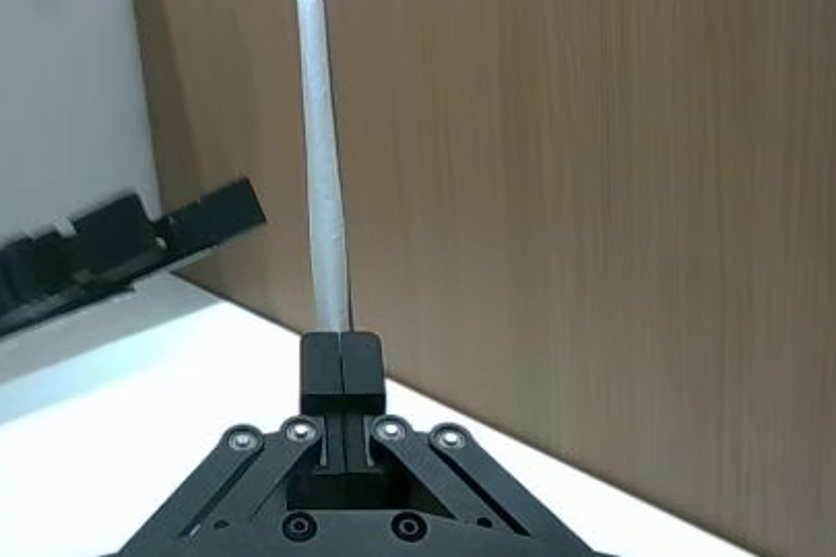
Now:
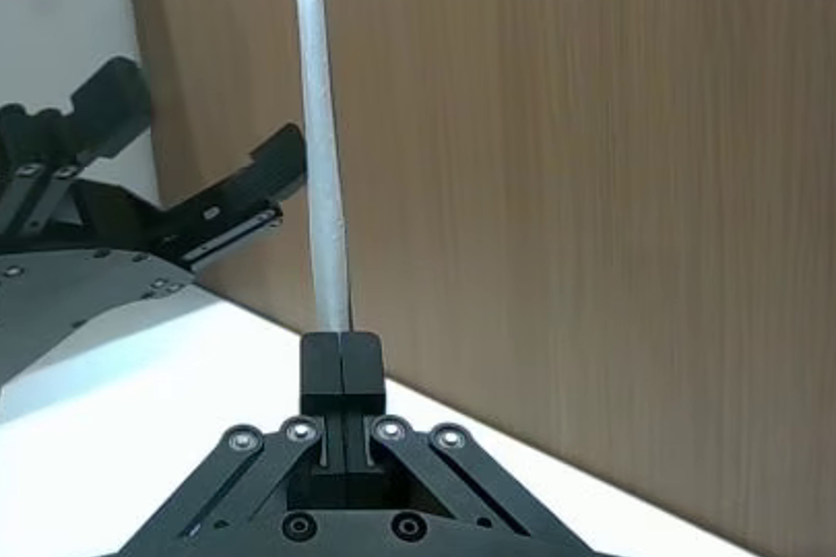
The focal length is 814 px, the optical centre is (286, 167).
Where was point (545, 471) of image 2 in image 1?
[545, 471]
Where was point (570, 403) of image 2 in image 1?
[570, 403]
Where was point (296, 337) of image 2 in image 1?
[296, 337]
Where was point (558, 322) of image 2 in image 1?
[558, 322]
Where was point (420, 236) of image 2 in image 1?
[419, 235]
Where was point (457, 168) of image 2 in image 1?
[457, 167]
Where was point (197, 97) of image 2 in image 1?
[196, 97]
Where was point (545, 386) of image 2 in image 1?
[545, 386]
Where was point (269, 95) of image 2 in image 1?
[269, 95]
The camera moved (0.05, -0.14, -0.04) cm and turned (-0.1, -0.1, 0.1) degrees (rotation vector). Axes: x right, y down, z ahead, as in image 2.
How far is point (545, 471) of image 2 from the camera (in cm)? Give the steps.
In image 1: (545, 471)
Lens distortion: small
Without the rotation = (545, 471) rotated by (0.1, 0.1, -0.1) degrees = (547, 469)
Parallax in x = 547 − 545 = 2 px, too small to triangulate
Depth by eye ≈ 54.1 cm
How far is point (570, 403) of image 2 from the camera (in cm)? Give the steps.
In image 1: (570, 403)
Lens distortion: small
Without the rotation = (570, 403) rotated by (0.1, 0.1, -0.1) degrees = (572, 401)
Parallax in x = 572 − 570 = 2 px, too small to triangulate
Depth by eye ≈ 54.0 cm
